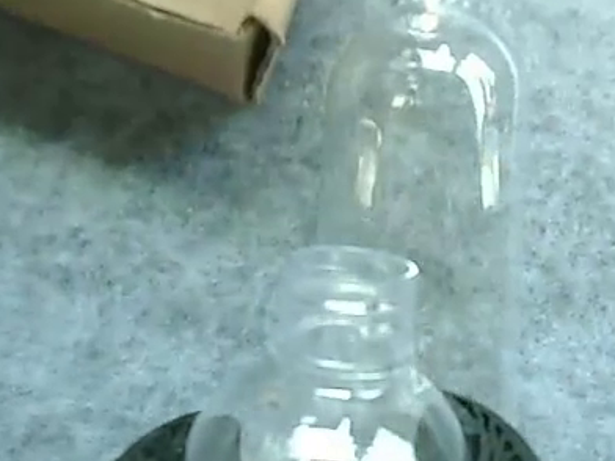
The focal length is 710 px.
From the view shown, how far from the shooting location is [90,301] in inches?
6.04

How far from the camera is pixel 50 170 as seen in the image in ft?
0.508

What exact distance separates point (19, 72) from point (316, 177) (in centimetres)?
6.5

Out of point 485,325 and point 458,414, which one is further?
point 485,325

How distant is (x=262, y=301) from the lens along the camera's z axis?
0.513 ft

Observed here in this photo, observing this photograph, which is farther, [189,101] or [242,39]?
[189,101]

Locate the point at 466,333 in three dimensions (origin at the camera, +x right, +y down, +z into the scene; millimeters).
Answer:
(37, 24, 160)

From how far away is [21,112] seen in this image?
15.5 centimetres

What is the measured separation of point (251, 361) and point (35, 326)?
0.046 metres

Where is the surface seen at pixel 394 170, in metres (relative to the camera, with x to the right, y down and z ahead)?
(0.020, -0.014, 0.161)

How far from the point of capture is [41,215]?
154 mm

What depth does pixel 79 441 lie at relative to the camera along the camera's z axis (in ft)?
0.495

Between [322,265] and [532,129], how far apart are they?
2.36 inches

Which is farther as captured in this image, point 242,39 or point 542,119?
point 542,119

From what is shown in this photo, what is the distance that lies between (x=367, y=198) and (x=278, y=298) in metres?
0.030

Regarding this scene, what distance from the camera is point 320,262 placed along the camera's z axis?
152mm

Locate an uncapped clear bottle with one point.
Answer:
[336,381]

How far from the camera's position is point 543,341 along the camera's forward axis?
0.161 m
